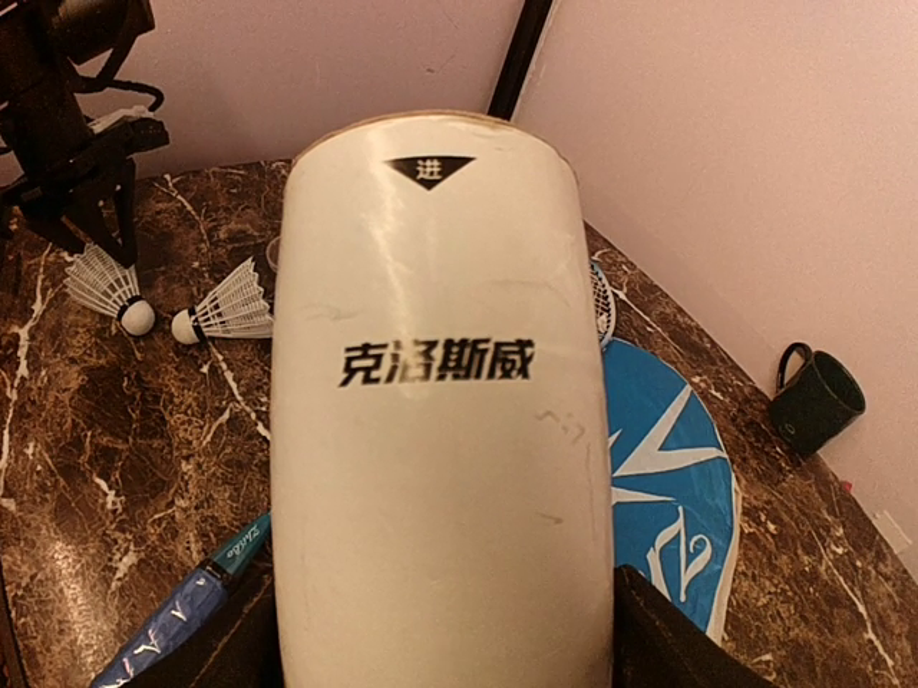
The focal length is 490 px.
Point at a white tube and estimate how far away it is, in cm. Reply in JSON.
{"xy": [441, 498], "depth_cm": 6.0}
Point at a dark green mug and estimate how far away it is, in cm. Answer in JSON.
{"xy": [821, 400], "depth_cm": 39.8}
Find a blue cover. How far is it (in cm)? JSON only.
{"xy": [674, 486], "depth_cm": 34.3}
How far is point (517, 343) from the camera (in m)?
0.064
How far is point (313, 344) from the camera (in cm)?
6.6
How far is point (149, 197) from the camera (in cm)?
45.0
